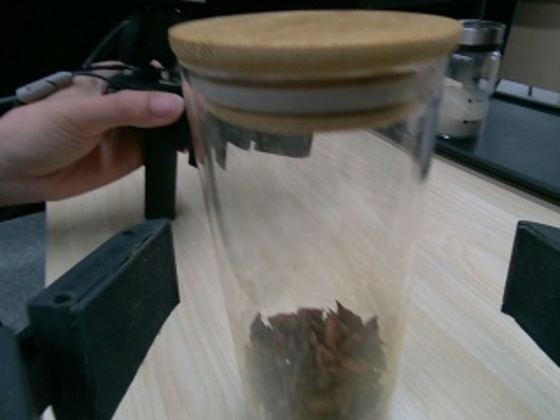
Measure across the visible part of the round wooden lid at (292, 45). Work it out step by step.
Physical span ≈ 5.8 cm
Edge pixels: (172, 45), (454, 45)
Span in pixels = 454 - 172 = 282 px
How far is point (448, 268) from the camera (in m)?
0.25
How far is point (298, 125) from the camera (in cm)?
7.8
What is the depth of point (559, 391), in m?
0.17
